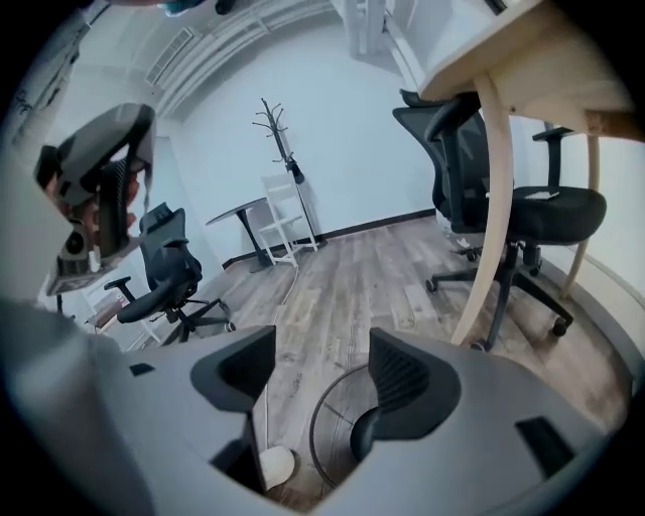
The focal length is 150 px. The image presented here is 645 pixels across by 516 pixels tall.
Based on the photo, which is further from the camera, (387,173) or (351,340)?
(387,173)

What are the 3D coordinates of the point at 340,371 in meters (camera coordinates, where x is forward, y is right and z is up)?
(0.467, 0.065, -0.431)

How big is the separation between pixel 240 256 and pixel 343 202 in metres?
1.871

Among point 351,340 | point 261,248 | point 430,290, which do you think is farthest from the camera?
point 261,248

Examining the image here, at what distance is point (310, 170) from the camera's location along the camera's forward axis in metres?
1.562

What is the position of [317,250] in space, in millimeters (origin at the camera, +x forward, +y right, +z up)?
(1684, -50, 32)

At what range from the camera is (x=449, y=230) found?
1.109 metres

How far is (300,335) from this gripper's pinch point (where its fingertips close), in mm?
679

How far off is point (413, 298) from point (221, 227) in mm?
2647

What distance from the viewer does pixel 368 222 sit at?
1.735 m

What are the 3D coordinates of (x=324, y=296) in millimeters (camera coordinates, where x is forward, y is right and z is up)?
(910, 10, -269)

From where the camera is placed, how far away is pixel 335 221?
5.926 feet

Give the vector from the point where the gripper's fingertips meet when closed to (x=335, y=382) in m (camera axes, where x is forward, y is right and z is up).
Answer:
(0.324, 0.051, -0.397)

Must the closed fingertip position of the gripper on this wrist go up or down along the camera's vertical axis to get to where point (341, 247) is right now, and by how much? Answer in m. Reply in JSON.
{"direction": "up", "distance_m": 0.114}

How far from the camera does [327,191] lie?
1650 mm

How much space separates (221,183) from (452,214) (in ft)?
7.966

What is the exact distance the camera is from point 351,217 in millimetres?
1748

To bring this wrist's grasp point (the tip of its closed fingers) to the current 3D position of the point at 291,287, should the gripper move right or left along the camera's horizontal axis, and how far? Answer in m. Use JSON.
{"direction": "left", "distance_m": 0.225}

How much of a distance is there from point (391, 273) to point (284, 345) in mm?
734

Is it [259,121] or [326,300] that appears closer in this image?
[326,300]

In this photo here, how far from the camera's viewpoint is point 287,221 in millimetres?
1424

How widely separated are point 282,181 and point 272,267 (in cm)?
91.2

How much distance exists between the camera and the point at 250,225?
2.017 m

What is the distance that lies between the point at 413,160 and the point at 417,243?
952mm

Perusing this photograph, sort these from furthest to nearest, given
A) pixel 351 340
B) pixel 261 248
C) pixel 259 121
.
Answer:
pixel 261 248 → pixel 259 121 → pixel 351 340

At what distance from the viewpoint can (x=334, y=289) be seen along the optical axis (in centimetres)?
94.7

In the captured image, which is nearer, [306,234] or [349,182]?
[349,182]
